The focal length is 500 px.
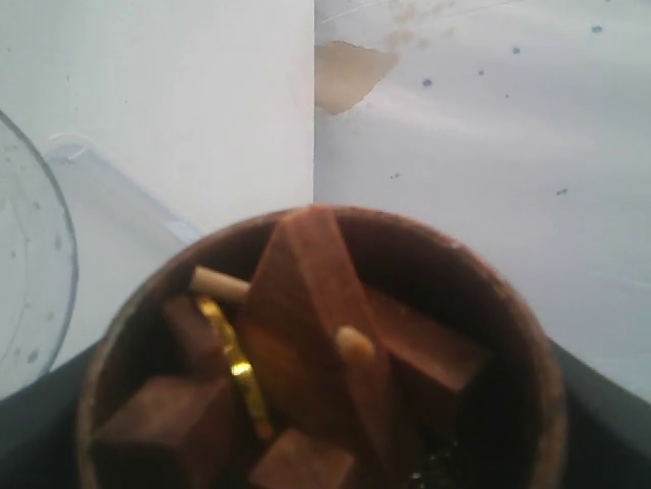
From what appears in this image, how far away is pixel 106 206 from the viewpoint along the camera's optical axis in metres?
0.313

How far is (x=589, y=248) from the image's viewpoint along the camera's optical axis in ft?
1.692

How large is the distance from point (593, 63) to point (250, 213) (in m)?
0.423

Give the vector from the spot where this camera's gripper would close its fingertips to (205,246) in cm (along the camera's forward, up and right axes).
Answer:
(-2.7, 2.9, -2.4)

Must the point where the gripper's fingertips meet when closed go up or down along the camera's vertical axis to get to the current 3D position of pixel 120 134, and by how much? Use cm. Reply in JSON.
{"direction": "up", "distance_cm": 9.2}

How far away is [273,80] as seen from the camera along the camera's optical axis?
54.5 centimetres

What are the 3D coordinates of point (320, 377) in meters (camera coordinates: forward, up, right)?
(0.074, -0.023, -0.001)

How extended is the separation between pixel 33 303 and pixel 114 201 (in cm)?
8.2

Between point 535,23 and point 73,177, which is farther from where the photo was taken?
point 535,23

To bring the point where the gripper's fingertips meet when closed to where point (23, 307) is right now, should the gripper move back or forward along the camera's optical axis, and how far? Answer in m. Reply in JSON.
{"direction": "forward", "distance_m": 0.138}

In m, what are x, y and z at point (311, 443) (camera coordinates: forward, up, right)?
(0.065, -0.029, -0.002)

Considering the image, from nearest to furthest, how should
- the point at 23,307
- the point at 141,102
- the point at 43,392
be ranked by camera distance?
the point at 43,392
the point at 23,307
the point at 141,102

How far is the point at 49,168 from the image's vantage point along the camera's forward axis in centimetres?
28.3

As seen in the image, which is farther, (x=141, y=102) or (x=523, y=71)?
(x=523, y=71)

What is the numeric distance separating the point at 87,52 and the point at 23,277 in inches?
5.91

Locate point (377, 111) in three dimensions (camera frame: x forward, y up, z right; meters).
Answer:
(0.656, 0.145, 0.069)

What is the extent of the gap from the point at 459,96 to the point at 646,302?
30.4 centimetres

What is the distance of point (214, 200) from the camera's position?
41.5cm

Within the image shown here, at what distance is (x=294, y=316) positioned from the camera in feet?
0.255

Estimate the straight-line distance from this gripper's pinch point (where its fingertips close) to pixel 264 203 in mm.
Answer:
377

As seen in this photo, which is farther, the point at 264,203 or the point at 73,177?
the point at 264,203

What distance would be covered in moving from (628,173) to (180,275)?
551 millimetres

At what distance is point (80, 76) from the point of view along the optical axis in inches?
12.38

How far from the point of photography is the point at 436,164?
23.85 inches

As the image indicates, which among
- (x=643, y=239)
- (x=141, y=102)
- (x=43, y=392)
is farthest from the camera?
(x=643, y=239)

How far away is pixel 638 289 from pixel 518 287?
0.107m

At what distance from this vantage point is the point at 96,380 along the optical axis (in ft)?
0.243
